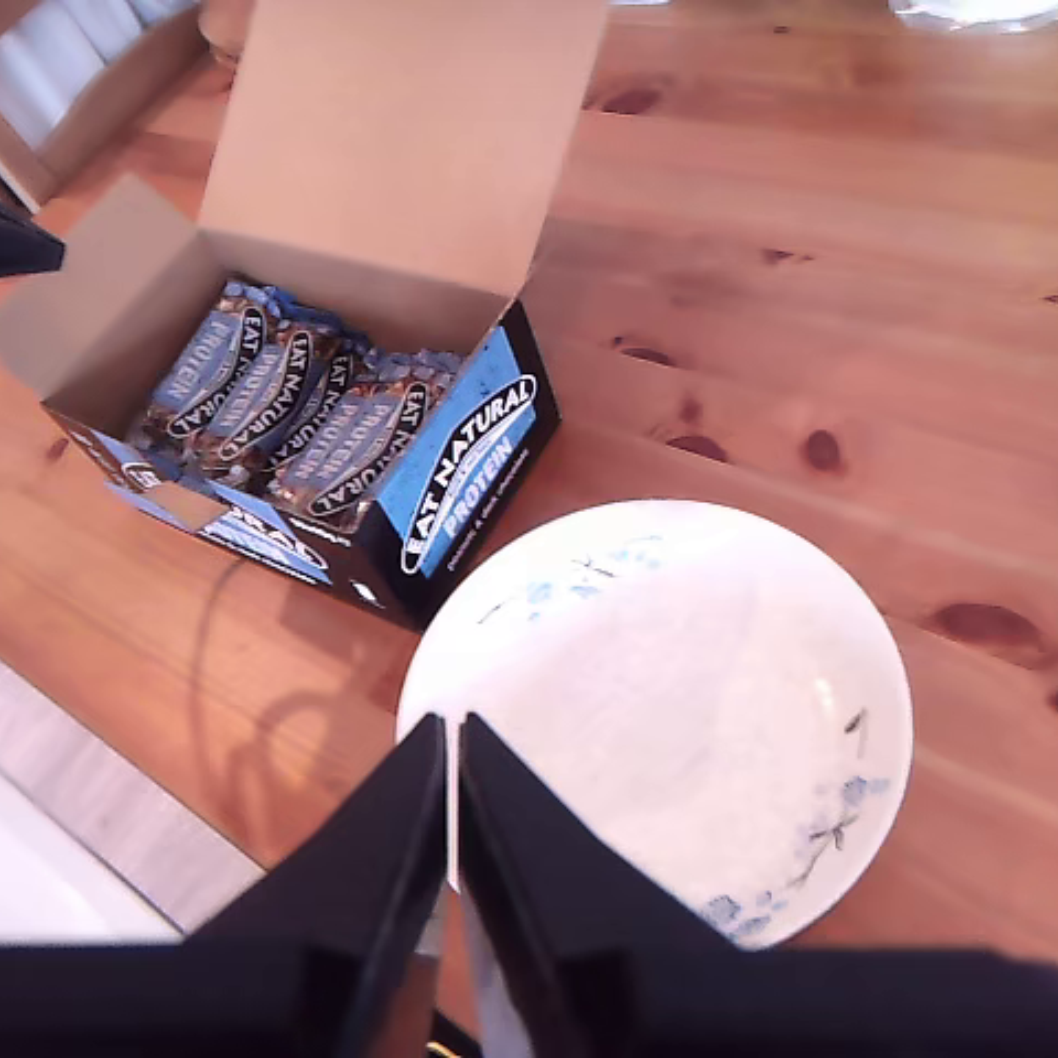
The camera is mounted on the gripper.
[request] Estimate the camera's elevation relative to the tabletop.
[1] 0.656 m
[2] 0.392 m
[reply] [2] 0.392 m
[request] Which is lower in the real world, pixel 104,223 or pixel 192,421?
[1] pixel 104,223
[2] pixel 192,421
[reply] [2] pixel 192,421
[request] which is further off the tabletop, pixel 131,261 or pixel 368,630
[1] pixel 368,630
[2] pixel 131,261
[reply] [2] pixel 131,261
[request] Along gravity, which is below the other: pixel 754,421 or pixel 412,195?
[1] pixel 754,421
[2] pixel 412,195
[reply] [1] pixel 754,421
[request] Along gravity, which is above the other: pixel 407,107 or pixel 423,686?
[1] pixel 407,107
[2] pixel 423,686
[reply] [1] pixel 407,107
